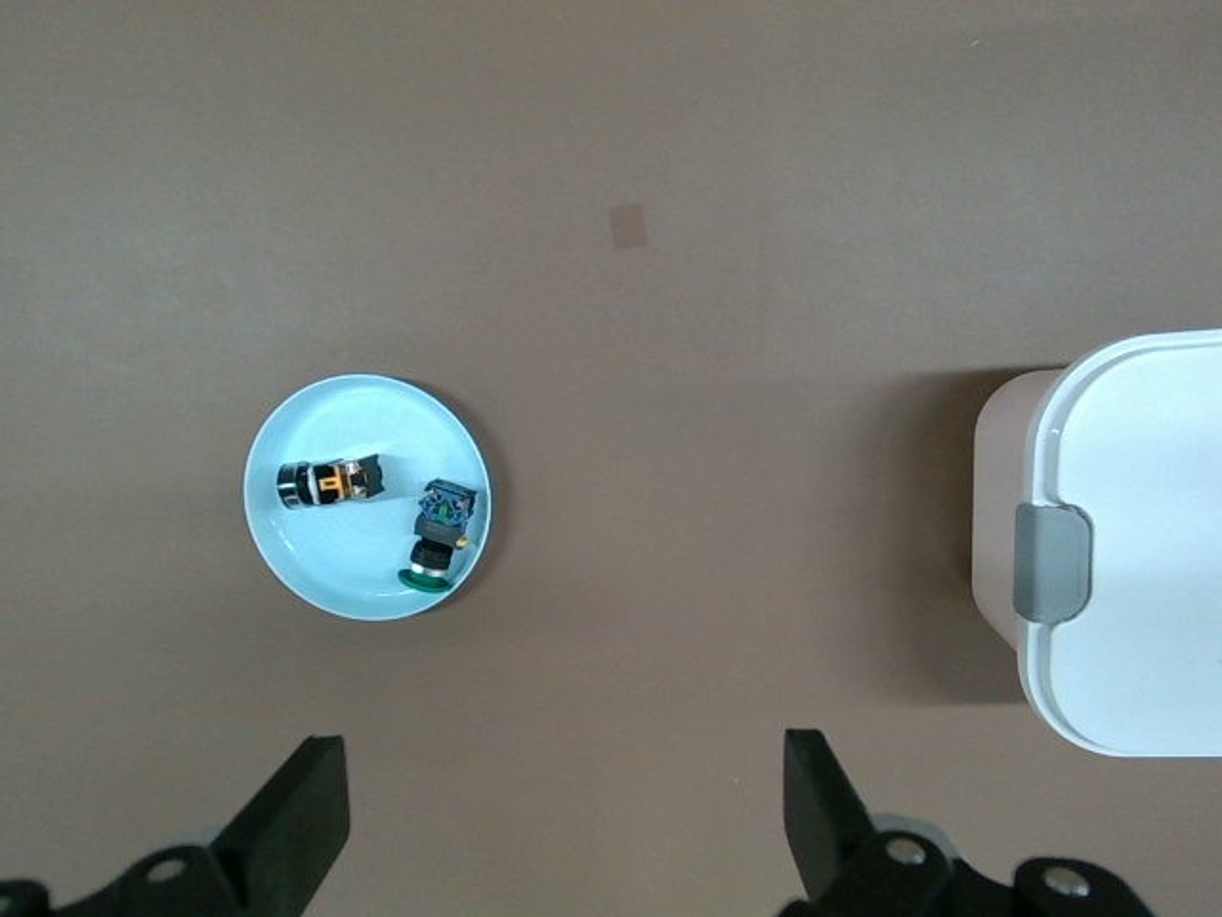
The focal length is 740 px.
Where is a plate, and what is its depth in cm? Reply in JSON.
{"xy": [340, 554], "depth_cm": 56.7}
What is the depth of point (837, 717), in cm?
57.5
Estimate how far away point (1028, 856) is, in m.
0.585
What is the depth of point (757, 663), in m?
0.571
